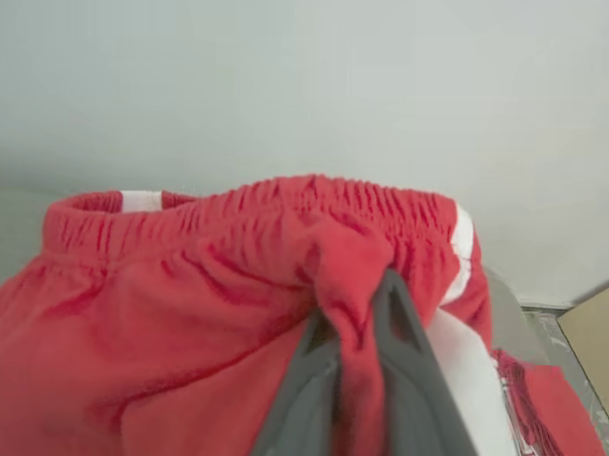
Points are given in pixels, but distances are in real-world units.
The Euclidean distance from pixel column 201, row 28 to pixel column 308, row 32 measures 11.1 cm.
Pixel column 589, row 228 sits 101.4 cm from the camera.
Pixel column 553, row 444 is at a depth of 50.8 cm.
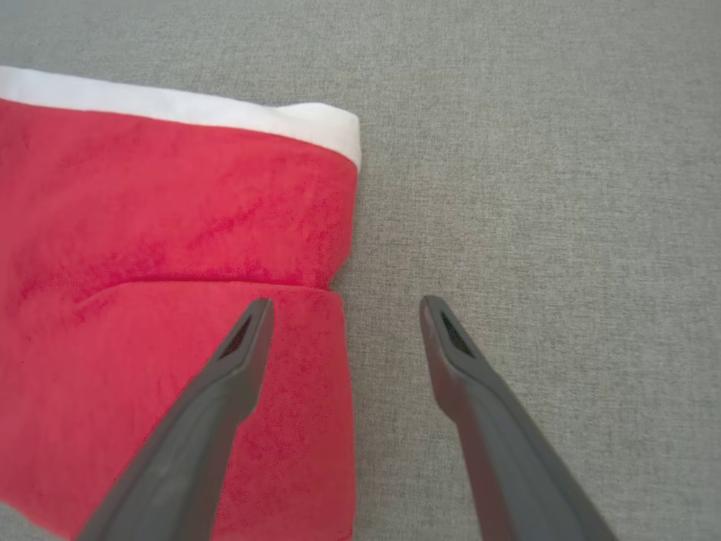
The Euclidean distance from the red garment seen at column 125, row 301 to pixel column 570, row 136 measures 20.0 cm.
The red garment seen at column 125, row 301 sits 13.4 cm from the camera.
Pixel column 472, row 153 is at a depth of 17.4 cm.
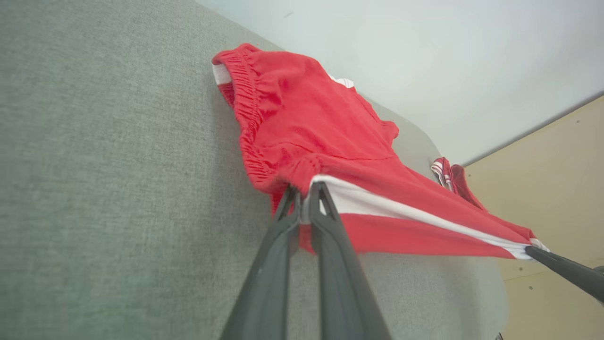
The Euclidean distance from the gathered waistband seen at column 245, row 108 to pixel column 113, row 270 measures 13.0 cm.
Pixel column 382, row 87 sits 65.8 cm from the camera.
The gathered waistband seen at column 245, row 108 is at a depth of 17.6 cm.
